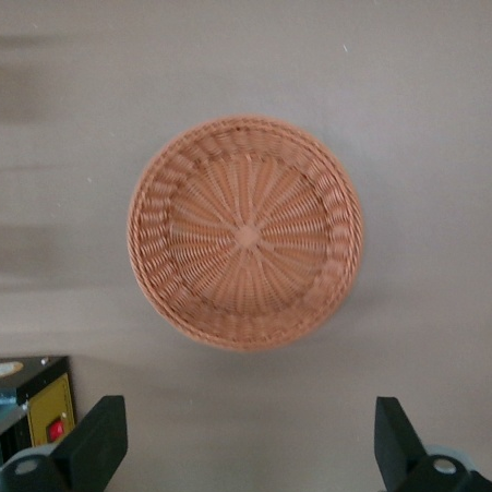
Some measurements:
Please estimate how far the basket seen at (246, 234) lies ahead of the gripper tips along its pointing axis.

41.4 centimeters

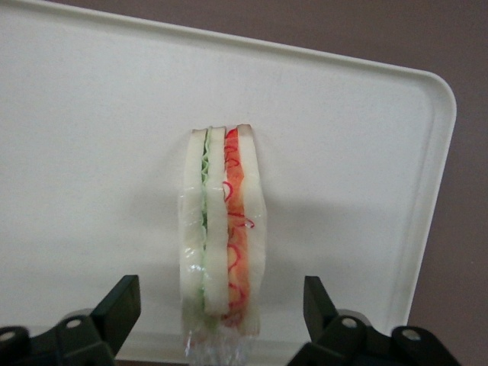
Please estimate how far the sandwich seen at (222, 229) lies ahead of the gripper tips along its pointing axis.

0.6 centimeters

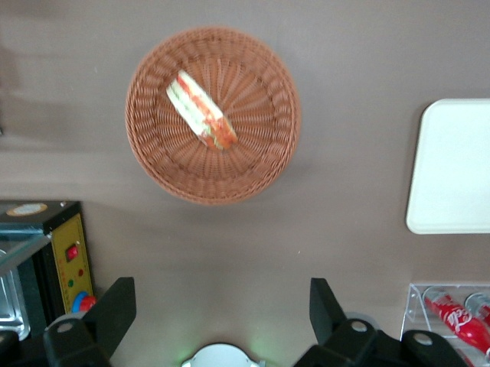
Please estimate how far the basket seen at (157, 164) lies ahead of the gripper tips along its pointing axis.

38.0 centimeters

